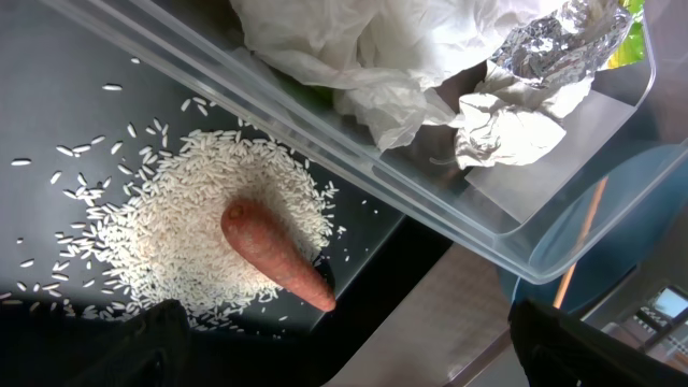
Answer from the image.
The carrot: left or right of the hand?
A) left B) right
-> A
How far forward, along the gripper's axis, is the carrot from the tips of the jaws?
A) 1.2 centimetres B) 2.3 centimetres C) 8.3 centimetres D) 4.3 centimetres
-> C
